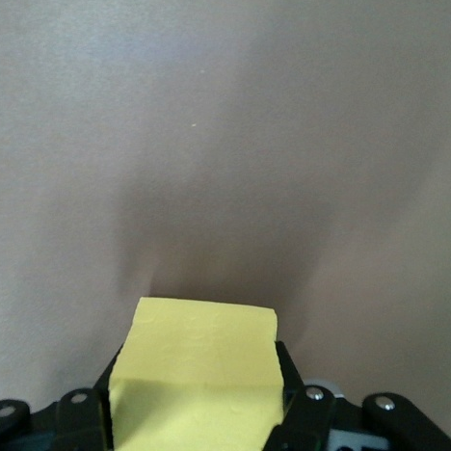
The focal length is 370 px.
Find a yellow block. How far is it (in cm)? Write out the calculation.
Pixel: (195, 383)
Opposite edges: (112, 374), (280, 374)
Size in the image = 280 − 112 = 168 px
Physical size ≈ 5.2 cm
Distance from the camera = focal length × physical size ÷ size in the image = 370 × 5.2 ÷ 168 = 11.5 cm
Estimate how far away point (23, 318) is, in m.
0.168
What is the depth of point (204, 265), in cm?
18.1
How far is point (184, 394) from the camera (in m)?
0.111
